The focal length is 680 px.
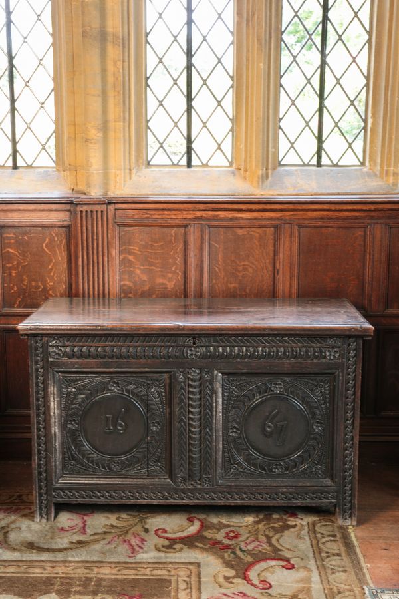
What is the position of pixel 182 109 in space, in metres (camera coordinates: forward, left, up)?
(3.93, 0.10, 1.10)

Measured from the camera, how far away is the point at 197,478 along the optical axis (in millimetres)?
3219

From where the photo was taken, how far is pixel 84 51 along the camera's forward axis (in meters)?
3.70

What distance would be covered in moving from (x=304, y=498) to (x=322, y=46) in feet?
8.11

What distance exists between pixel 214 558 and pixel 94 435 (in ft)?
2.57

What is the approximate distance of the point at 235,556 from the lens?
2936mm

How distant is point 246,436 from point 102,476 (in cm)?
71

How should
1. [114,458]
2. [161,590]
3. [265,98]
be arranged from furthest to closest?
[265,98] > [114,458] > [161,590]

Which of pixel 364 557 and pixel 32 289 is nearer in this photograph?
pixel 364 557

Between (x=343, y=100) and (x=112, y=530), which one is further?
(x=343, y=100)

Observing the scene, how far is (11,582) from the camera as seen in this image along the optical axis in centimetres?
275

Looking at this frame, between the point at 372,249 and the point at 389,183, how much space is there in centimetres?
40

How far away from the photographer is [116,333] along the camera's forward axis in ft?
10.1

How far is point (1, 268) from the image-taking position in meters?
3.90

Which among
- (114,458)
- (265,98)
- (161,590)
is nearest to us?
(161,590)

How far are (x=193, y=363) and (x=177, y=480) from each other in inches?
22.7

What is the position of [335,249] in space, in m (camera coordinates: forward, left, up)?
(3.85, -0.77, 0.28)

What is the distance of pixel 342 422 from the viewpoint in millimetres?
3152

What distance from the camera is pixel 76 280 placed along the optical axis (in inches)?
153

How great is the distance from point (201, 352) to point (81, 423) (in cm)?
66

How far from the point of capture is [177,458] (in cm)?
321

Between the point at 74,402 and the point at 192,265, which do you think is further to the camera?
the point at 192,265

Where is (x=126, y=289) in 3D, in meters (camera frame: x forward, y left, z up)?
(3.90, 0.42, 0.06)
